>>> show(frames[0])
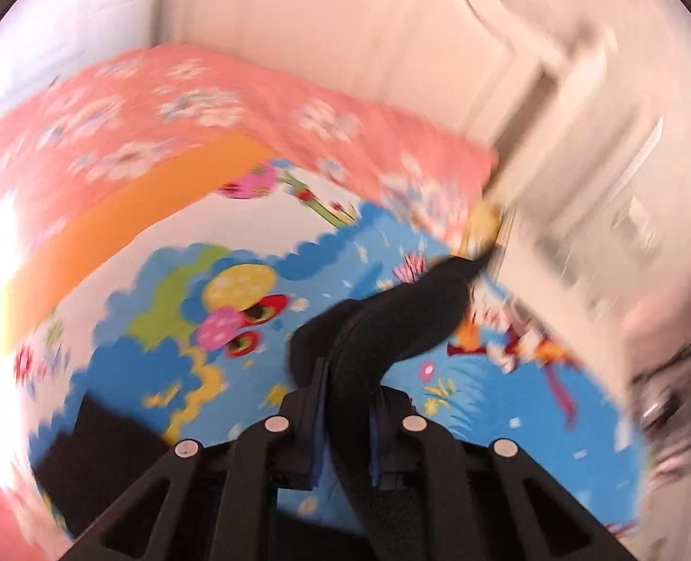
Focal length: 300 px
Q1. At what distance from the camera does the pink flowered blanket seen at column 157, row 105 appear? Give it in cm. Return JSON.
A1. {"value_cm": 50.5}

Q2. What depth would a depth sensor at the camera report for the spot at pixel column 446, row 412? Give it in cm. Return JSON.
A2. {"value_cm": 26.1}

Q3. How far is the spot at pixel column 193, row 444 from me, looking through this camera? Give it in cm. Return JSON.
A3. {"value_cm": 6.3}

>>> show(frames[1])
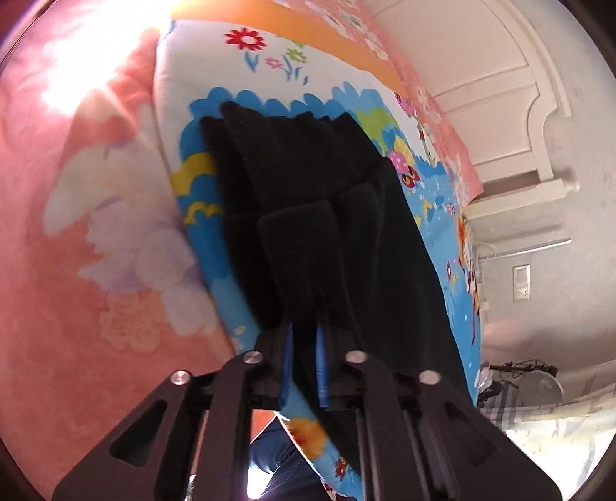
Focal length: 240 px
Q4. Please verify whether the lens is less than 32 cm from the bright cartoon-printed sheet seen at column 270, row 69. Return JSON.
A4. {"value": true}

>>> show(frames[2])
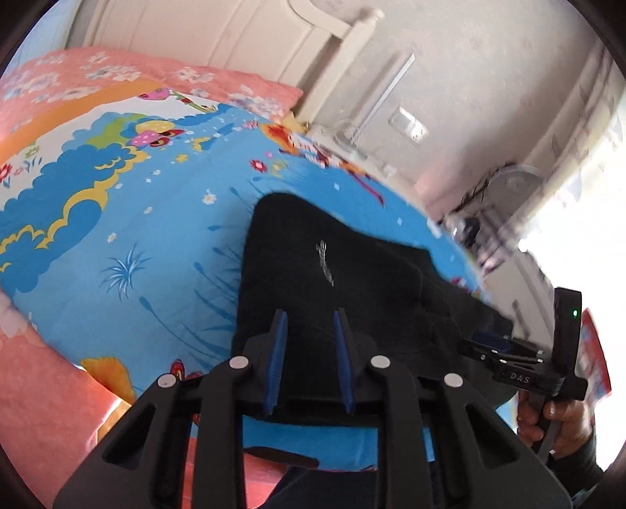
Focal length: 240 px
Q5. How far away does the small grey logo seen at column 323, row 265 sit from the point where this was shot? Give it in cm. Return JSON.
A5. {"value_cm": 22.6}

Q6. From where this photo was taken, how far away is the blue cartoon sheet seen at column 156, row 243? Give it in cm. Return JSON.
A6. {"value_cm": 19.0}

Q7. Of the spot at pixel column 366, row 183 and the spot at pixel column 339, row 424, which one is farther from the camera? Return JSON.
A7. {"value": "spot at pixel column 366, row 183"}

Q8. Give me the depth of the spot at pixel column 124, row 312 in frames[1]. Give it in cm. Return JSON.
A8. {"value_cm": 8.5}

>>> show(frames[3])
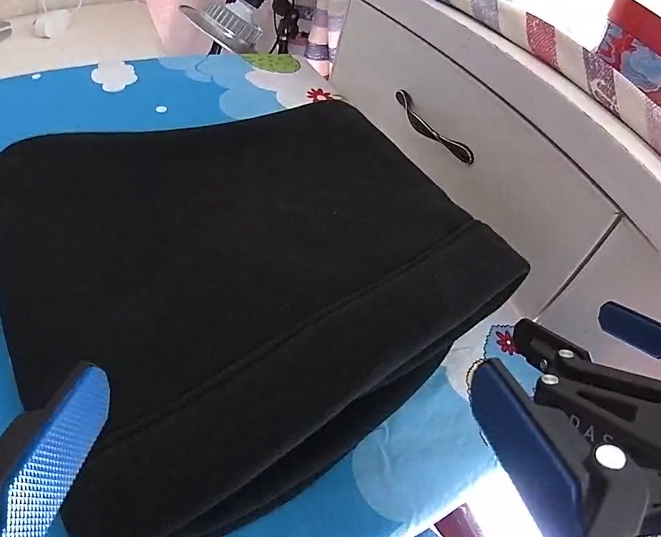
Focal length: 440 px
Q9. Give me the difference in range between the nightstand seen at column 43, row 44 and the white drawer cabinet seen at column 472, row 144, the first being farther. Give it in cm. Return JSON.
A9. {"value_cm": 17.0}

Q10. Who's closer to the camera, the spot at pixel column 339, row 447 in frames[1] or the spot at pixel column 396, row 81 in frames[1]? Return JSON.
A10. {"value": "spot at pixel column 339, row 447 in frames[1]"}

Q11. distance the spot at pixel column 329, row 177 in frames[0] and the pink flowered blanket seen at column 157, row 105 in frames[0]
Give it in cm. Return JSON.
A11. {"value_cm": 50.3}

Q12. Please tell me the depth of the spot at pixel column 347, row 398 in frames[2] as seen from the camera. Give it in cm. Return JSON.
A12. {"value_cm": 6.7}

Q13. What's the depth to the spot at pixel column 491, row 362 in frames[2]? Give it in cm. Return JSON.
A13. {"value_cm": 17.6}

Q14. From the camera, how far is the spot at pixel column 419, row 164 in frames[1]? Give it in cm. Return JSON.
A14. {"value_cm": 38.6}

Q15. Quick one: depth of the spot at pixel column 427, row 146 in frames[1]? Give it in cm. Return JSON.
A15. {"value_cm": 46.0}

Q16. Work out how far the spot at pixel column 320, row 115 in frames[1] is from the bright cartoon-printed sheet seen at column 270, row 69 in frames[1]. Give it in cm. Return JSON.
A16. {"value_cm": 6.8}

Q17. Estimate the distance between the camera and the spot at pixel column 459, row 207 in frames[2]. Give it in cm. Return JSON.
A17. {"value_cm": 88.2}

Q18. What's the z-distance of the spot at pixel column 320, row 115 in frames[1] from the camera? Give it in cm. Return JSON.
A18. {"value_cm": 20.6}

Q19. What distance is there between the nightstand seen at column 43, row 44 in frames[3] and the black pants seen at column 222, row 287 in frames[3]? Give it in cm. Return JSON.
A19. {"value_cm": 65.7}

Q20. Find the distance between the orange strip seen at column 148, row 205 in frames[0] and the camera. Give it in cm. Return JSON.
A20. {"value_cm": 32.3}

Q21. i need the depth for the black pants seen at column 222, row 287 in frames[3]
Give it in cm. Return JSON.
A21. {"value_cm": 22.9}

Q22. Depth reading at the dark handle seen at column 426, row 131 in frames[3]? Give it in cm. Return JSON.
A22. {"value_cm": 40.6}

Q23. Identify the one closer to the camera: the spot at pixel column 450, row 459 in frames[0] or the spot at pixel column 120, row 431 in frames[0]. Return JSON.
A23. {"value": "spot at pixel column 450, row 459 in frames[0]"}

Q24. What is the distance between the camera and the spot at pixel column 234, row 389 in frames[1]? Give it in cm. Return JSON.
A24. {"value_cm": 5.9}

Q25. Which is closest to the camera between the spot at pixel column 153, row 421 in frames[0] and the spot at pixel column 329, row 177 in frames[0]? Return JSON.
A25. {"value": "spot at pixel column 153, row 421 in frames[0]"}

